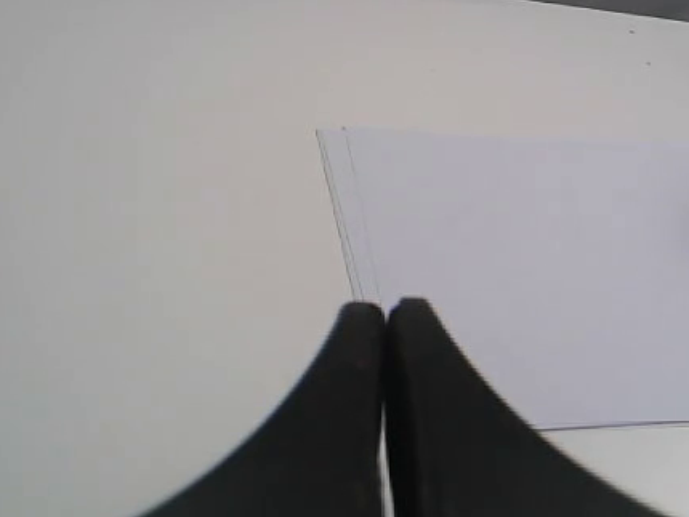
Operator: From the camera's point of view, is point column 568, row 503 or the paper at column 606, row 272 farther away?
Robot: The paper at column 606, row 272.
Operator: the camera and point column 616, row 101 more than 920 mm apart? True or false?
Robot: False.
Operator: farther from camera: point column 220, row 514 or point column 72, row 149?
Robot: Point column 72, row 149.
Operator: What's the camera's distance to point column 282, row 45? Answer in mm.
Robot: Approximately 547 mm.
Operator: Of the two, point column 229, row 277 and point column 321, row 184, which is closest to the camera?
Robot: Point column 229, row 277.
